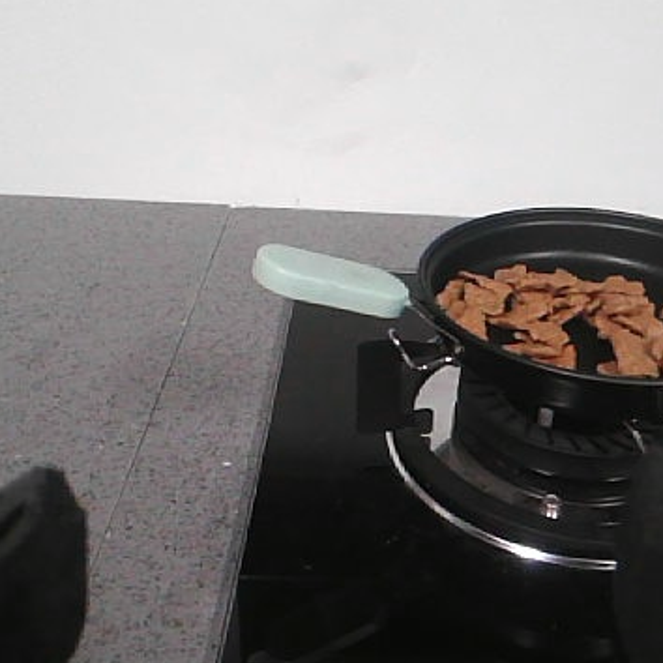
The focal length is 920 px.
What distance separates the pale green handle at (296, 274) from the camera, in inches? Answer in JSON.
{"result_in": 13.7}
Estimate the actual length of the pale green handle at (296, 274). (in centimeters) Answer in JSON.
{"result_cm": 6.4}
